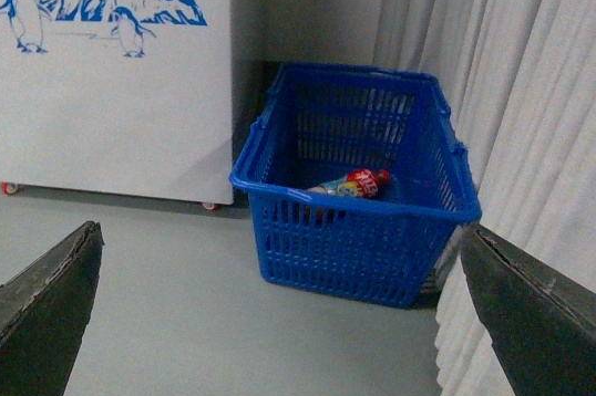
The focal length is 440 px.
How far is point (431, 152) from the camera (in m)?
0.739
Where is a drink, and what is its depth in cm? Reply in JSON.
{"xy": [352, 184], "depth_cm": 87.4}
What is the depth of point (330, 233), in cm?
67.0
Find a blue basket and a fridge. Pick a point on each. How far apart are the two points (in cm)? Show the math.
Blue basket: pixel (359, 225), depth ≈ 64.7 cm
Fridge: pixel (88, 35), depth ≈ 70.7 cm
Offset in the image plane ≈ 51.2 cm
Depth offset = 70.7 − 64.7 = 6.0 cm
Total distance = √(offset in the image plane² + depth offset²) = √(51.2² + 6.0²) = 51.6 cm
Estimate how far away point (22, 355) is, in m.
0.071
